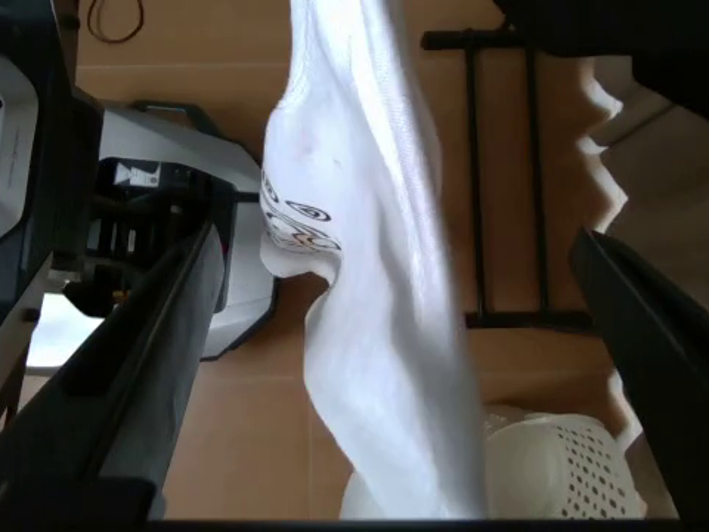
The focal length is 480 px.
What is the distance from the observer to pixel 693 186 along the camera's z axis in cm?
98.9

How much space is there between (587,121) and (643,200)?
0.830ft

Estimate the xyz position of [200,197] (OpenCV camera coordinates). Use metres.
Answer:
(-0.328, -0.147, 1.028)

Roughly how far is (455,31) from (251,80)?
0.554m

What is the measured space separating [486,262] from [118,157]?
2.889ft

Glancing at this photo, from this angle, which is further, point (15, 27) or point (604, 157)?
point (604, 157)

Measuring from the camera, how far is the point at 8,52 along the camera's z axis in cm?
33.9

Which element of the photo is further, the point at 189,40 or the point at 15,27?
the point at 189,40

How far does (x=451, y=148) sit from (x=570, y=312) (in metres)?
0.512

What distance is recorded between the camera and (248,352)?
1.201m

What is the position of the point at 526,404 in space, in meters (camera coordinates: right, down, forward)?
(0.429, 0.343, 1.175)

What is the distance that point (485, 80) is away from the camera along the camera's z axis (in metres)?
1.242

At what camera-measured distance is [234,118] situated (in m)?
1.248

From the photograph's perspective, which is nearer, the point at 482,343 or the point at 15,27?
the point at 15,27

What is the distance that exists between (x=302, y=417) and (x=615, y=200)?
97.3 cm

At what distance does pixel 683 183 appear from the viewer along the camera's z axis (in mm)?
1022

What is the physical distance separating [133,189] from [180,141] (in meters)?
0.148

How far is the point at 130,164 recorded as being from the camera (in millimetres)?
1015

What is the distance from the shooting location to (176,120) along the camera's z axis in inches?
44.86

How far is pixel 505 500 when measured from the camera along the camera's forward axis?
1.120m

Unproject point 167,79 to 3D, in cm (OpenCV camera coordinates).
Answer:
(-48.8, -49.0, 125.6)
